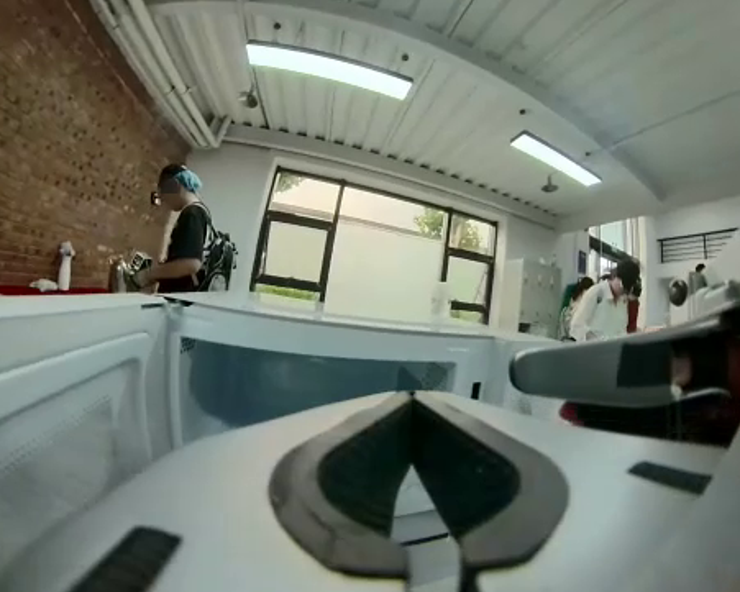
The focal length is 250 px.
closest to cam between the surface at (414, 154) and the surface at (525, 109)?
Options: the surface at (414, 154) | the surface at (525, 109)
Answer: the surface at (525, 109)
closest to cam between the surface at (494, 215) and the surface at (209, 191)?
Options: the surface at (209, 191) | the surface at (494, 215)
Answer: the surface at (209, 191)
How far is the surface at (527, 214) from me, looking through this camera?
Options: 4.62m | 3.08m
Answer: 3.08m
